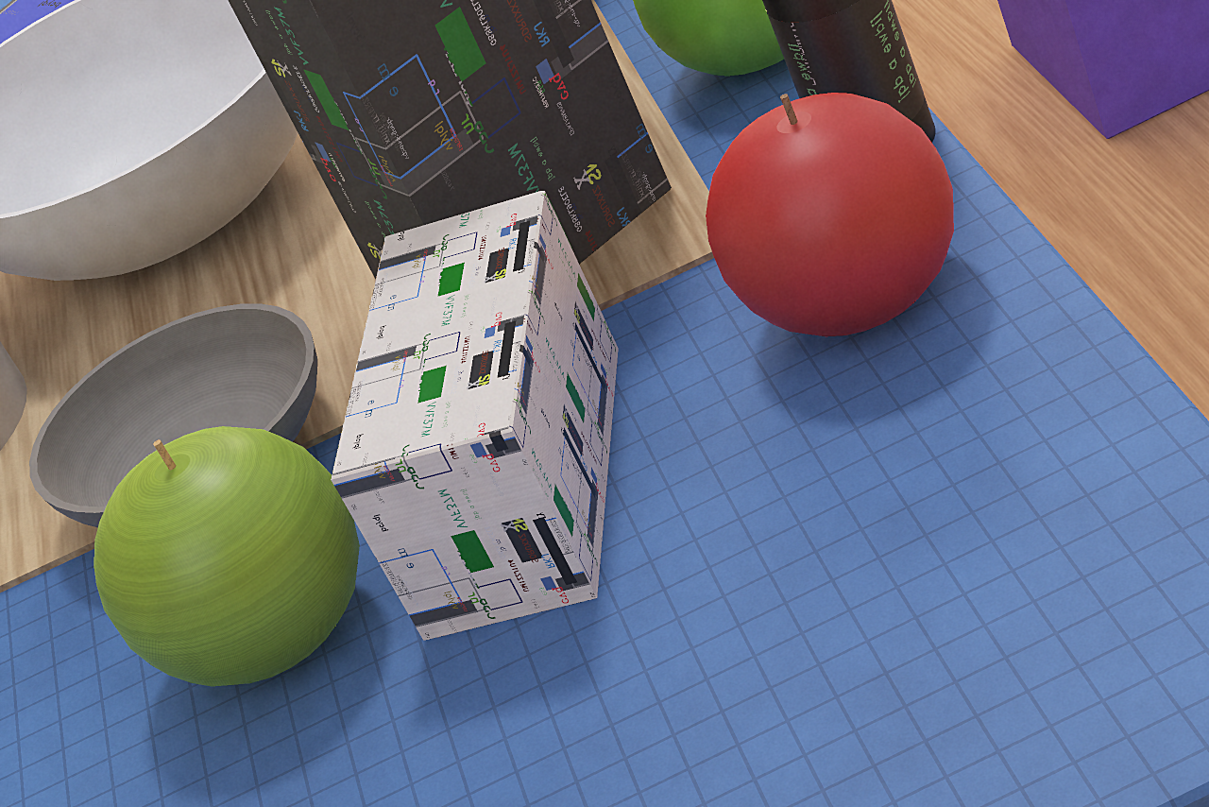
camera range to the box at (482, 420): 71.4 centimetres
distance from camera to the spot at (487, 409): 71.7 centimetres
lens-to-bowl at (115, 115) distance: 109.4 centimetres
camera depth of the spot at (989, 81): 254.1 centimetres
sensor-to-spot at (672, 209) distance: 89.8 centimetres
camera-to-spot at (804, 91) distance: 85.7 centimetres
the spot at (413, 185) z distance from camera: 83.6 centimetres
